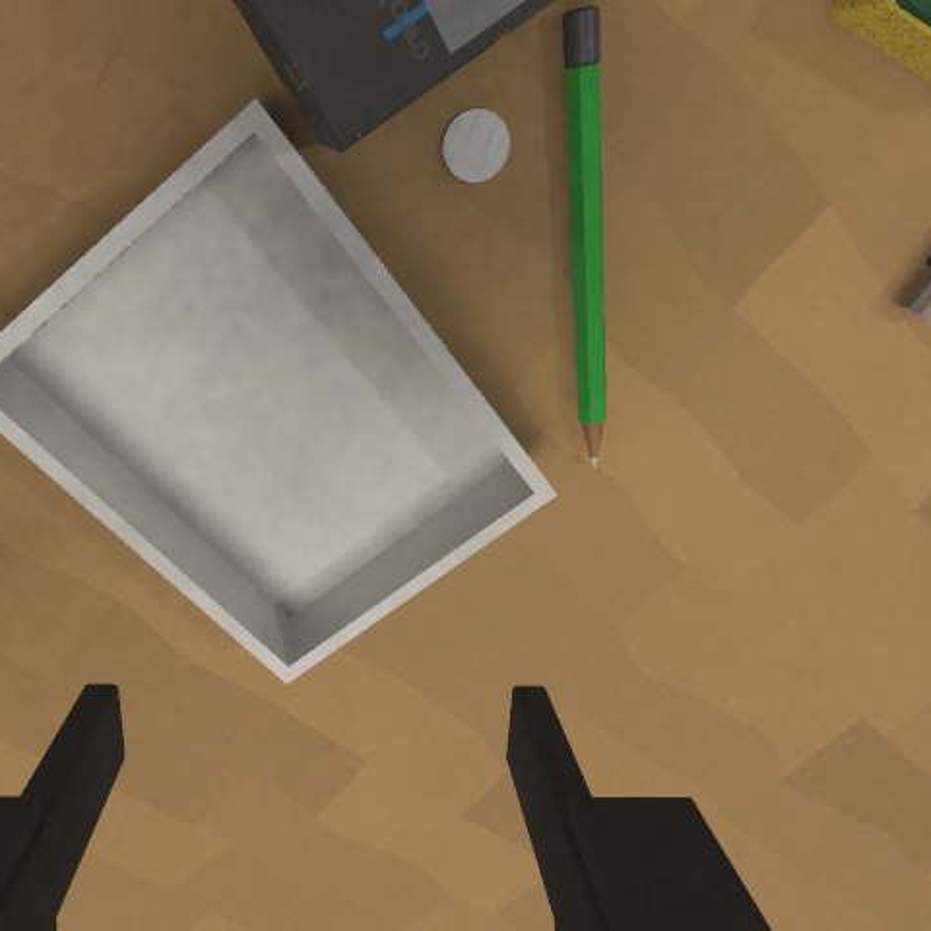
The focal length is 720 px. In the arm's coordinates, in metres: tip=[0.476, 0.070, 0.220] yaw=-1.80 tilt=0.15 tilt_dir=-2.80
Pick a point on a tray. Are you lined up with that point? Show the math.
Tray: pixel (256, 406)
Going straight down, the gripper lands at: (303, 436)
Error right in the image ≈ -0.015 m
Error up in the image ≈ 0.011 m
Image right, in the arm's axes = (cos(yaw), sin(yaw)) = (cos(-1.80), sin(-1.80)) = (-0.227, -0.974)
Image up, in the arm's axes = (-sin(yaw), cos(yaw)) = (0.974, -0.227)
Move = error right · image right + error up · image up = -0.015 · (-0.227, -0.974) + 0.011 · (0.974, -0.227) = (0.014, 0.012) m
New position = tip + move = (0.476, 0.070) + (0.014, 0.012) = (0.490, 0.082) m
Distance to move = √(0.014² + 0.012²) = 0.018 m
Lined up (within 0.02 m)? 0.018 < 0.02, so yes
